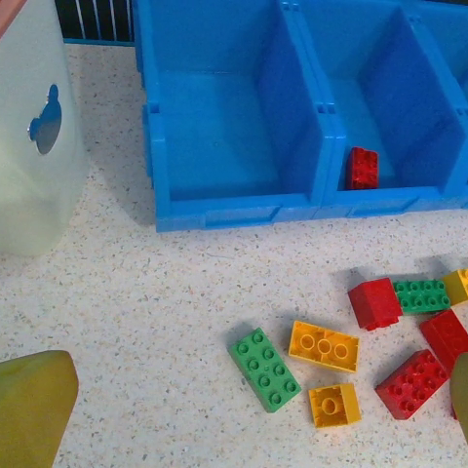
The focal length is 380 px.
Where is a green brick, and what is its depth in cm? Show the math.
Pixel: (257, 360)
Endpoints: (243, 338), (285, 402)
Size in the image = sqrt((285 - 243)**2 + (402 - 338)**2) = 77 px
True size ~ 6.2 cm
Distance from the camera = focal length * true size / size in the image = 380 * 6.2 / 77 = 30.6 cm
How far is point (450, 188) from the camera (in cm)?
39.6
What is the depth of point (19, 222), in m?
0.277
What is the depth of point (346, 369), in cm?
33.7
